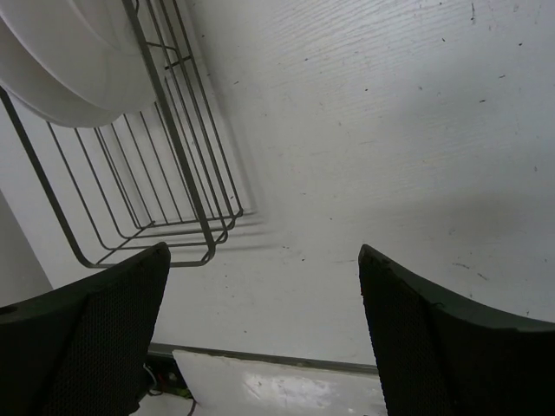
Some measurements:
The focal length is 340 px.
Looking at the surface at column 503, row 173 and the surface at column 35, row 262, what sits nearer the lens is the surface at column 503, row 173.
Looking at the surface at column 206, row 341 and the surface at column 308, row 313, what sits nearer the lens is the surface at column 308, row 313.
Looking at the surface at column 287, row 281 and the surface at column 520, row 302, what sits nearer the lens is the surface at column 520, row 302.
